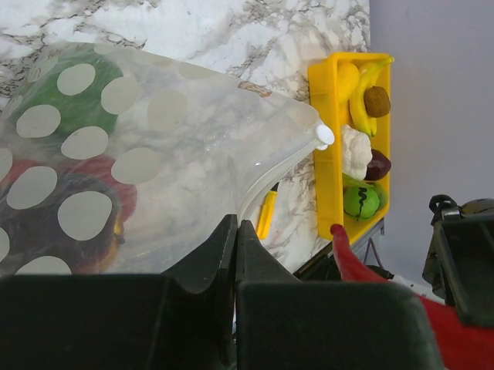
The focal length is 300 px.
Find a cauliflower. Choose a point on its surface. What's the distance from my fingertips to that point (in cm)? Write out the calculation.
Where the fingertips would meet: pixel (236, 226), depth ≈ 14.9 cm
Cauliflower: pixel (356, 142), depth ≈ 56.6 cm
Ahead = object depth - fingertip depth = 56.6 - 14.9 = 41.7 cm
Right of the fingertips ≈ 20.7 cm
Down from the fingertips ≈ -10.5 cm
Total distance = √(ahead² + right² + down²) = √(41.7² + 20.7² + (-10.5)²) = 47.7 cm
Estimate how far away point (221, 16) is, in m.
0.40
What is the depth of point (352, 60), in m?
0.56
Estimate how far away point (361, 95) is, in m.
0.64
